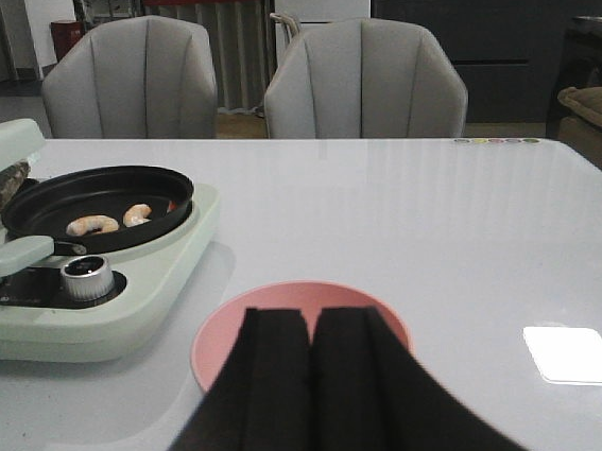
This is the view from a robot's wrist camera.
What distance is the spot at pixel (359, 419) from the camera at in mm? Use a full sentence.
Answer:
The picture puts the spot at pixel (359, 419) at a depth of 80 mm.
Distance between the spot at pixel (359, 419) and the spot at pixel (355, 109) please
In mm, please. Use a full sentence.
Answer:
The real-world distance between the spot at pixel (359, 419) and the spot at pixel (355, 109) is approximately 1232 mm.
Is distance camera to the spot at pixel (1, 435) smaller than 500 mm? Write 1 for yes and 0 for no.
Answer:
1
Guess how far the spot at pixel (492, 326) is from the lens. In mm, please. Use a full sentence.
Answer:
The distance between the camera and the spot at pixel (492, 326) comes out to 429 mm.
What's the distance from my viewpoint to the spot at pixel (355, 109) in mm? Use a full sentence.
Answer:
The spot at pixel (355, 109) has a depth from the camera of 1265 mm.
